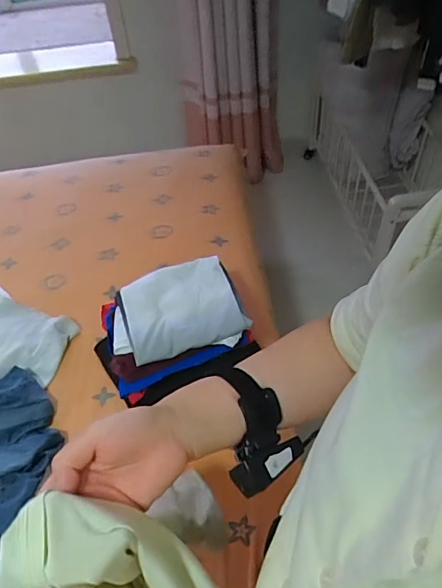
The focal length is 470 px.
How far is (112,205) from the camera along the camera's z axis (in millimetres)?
1336

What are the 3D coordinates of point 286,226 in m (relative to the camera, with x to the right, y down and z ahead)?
(0.261, -0.267, 1.854)

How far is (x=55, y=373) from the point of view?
3.349 ft

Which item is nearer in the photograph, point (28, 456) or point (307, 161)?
point (28, 456)

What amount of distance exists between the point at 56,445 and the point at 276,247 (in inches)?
45.87

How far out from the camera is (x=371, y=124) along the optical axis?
1714 millimetres

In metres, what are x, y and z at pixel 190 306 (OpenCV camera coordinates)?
(-0.060, 0.026, 0.936)

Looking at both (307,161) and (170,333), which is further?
(307,161)

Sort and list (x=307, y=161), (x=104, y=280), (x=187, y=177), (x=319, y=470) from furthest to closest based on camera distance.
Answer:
(x=307, y=161), (x=187, y=177), (x=104, y=280), (x=319, y=470)

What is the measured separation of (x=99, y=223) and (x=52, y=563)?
1077mm

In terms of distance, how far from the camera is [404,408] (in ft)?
0.861

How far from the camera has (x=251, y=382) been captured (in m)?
0.418

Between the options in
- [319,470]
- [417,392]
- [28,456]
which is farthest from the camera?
[28,456]

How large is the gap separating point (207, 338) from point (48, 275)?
539 millimetres

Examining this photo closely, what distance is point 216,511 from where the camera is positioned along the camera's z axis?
26.12 inches

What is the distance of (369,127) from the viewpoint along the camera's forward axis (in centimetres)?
172.2

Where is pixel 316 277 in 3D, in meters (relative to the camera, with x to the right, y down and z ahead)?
(0.367, -0.064, 1.792)

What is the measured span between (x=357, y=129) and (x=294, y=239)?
0.476 metres

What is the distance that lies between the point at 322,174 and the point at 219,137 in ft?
1.552

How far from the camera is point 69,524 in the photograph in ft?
1.045

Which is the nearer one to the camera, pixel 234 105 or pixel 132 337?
pixel 132 337

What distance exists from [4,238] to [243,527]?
0.980 m

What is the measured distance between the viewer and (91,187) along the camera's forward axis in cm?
138.9
